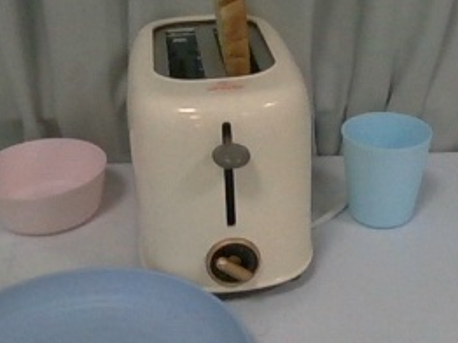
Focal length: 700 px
### Someone wants to drag the toaster located at (222, 146) to the pink bowl located at (48, 168). Do they drag it right or left in the picture?
Left.

### What depth direction, closer to the camera or farther from it, takes the pink bowl located at (48, 168) to the toaster located at (222, 146)?
Closer.

### Fingers open to 80 millimeters. Is the toaster located at (222, 146) too wide for them? (yes/no)
Yes.

